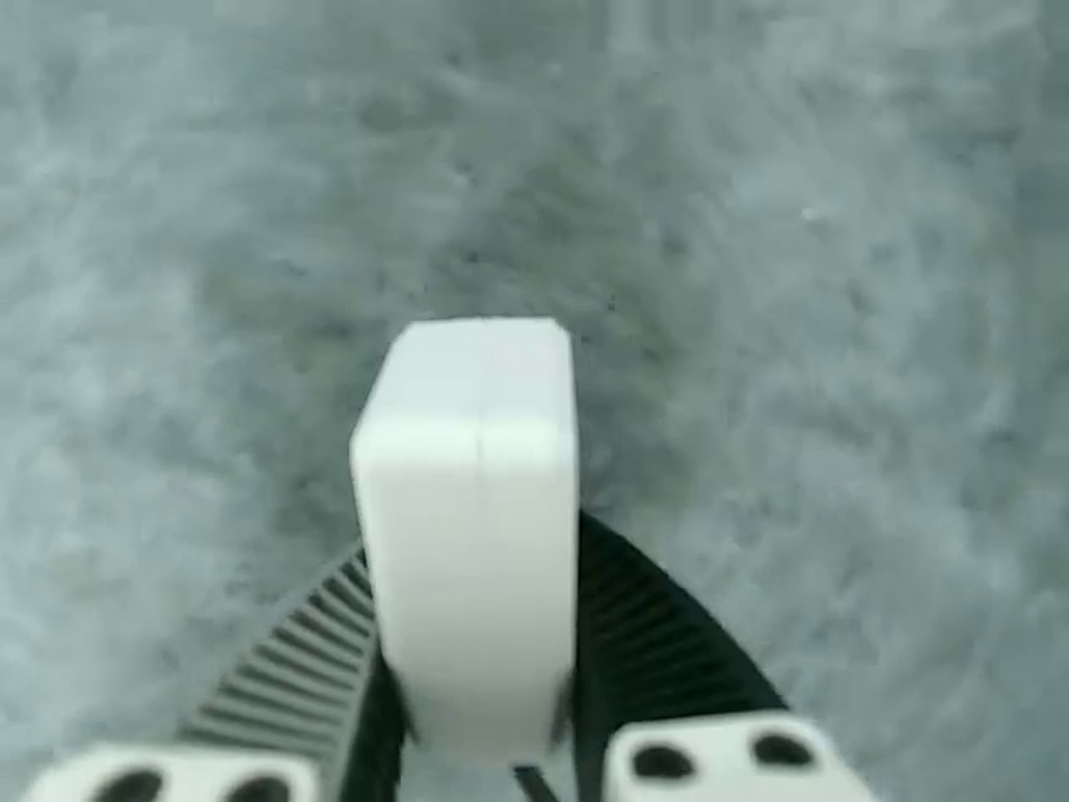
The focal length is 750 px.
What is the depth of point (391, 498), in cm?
7.5
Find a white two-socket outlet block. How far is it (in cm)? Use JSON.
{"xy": [465, 438], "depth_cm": 7.4}
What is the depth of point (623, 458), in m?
0.119
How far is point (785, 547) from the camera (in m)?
0.125
